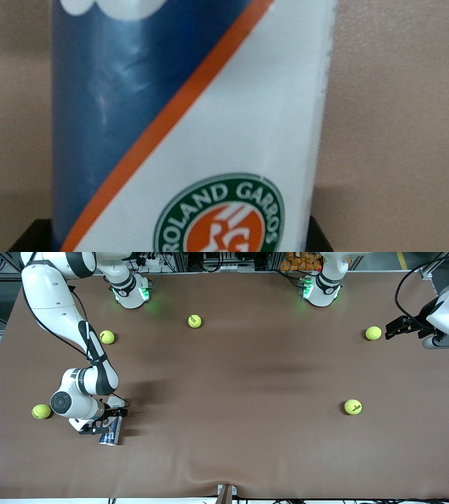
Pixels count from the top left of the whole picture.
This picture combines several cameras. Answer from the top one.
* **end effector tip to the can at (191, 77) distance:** 0.105 m
